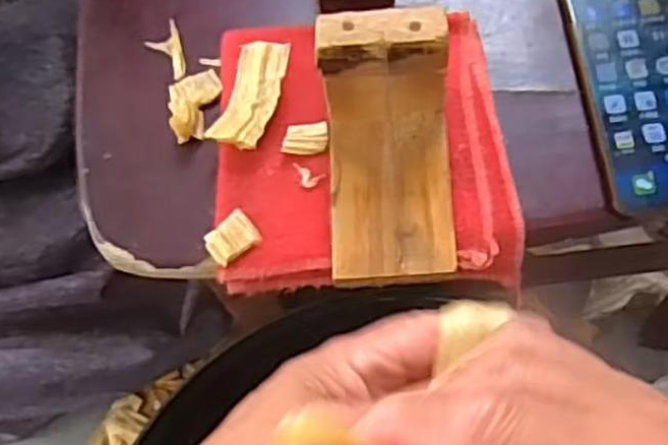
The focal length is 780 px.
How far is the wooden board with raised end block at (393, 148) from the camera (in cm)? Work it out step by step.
Opposite edges: (381, 9), (397, 283)
True span ≈ 13.2 cm
Apparent span = √((397 - 381)² + (283 - 9)²) = 274 px
Depth = focal length × true span / apparent span = 780 × 13.2 / 274 = 37.6 cm
